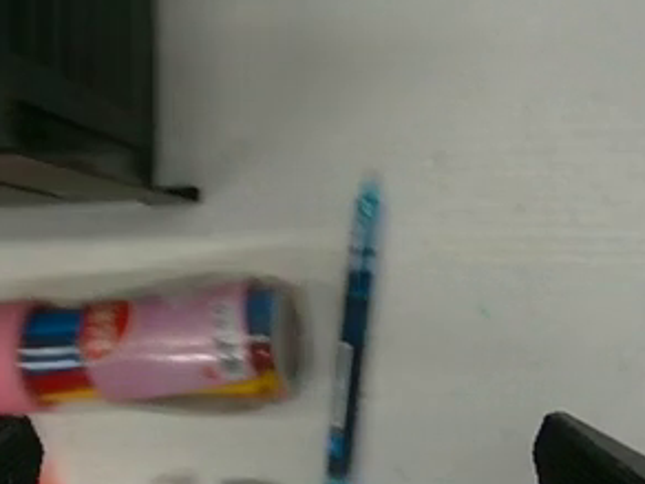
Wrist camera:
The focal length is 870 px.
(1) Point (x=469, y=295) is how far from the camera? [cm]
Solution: 30.6 cm
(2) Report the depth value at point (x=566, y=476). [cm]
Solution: 13.7 cm
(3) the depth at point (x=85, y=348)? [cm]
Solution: 28.8 cm
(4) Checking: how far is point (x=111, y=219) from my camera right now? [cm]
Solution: 33.3 cm
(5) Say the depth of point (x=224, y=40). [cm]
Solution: 32.8 cm
